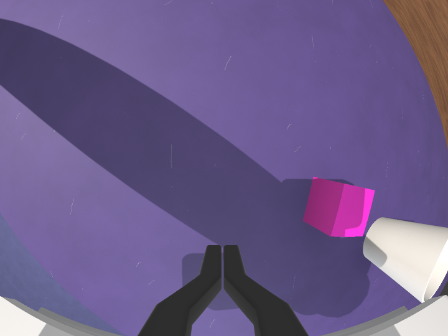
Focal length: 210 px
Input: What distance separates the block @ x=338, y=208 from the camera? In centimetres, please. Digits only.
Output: 13.0
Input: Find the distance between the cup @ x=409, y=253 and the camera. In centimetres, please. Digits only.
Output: 12.5
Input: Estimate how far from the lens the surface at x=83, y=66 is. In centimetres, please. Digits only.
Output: 12.1
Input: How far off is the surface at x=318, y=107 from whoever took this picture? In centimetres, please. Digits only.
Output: 16.3
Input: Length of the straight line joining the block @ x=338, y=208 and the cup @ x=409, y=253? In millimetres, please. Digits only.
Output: 99
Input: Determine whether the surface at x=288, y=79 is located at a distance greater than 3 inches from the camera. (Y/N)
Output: Y
